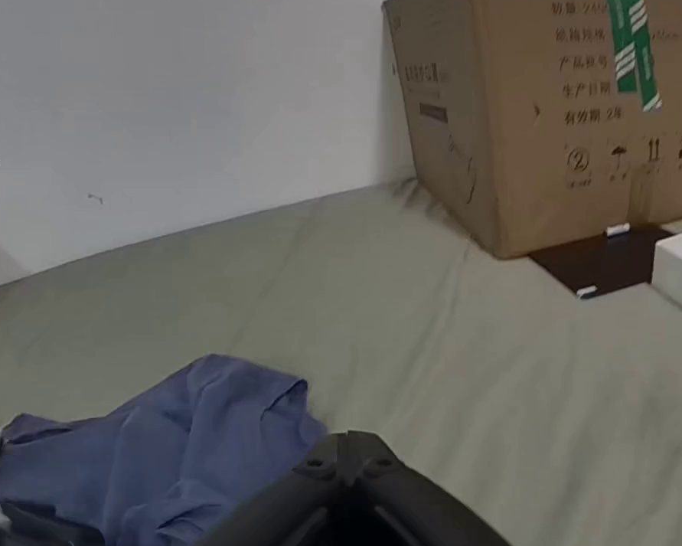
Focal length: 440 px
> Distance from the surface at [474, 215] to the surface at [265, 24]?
75.4 centimeters
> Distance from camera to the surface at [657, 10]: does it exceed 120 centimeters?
no
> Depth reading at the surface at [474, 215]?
75.1 centimeters
